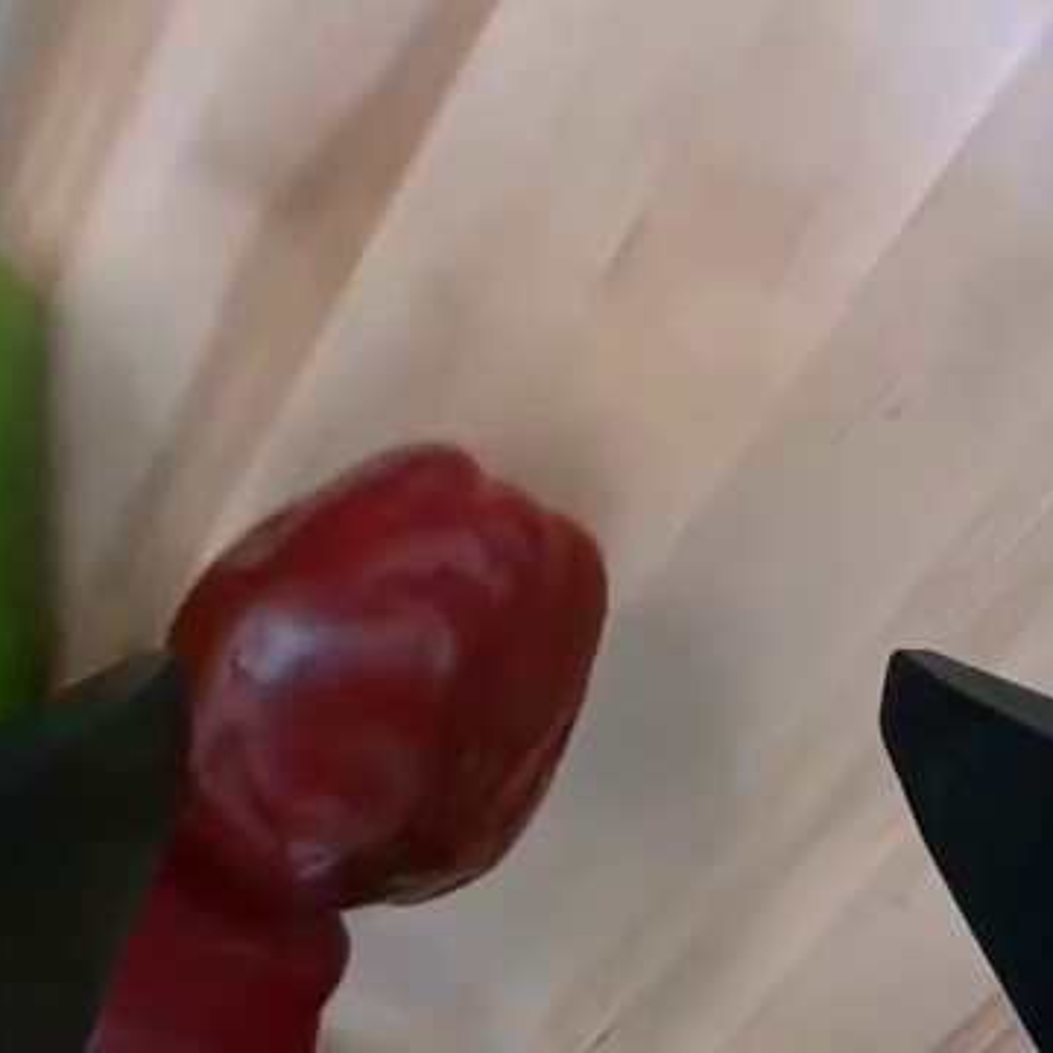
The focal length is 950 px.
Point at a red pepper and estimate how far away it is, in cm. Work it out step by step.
Position in the image: (387, 627)
Edge pixels: (243, 890), (499, 484)
Span in pixels = √((499 - 243)² + (890 - 484)²) = 480 px
Real span ≈ 7.4 cm
Depth = focal length · real span / span in pixels = 950 · 7.4 / 480 = 14.6 cm
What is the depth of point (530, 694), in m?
0.153
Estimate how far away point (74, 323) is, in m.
0.207
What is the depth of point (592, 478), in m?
0.196
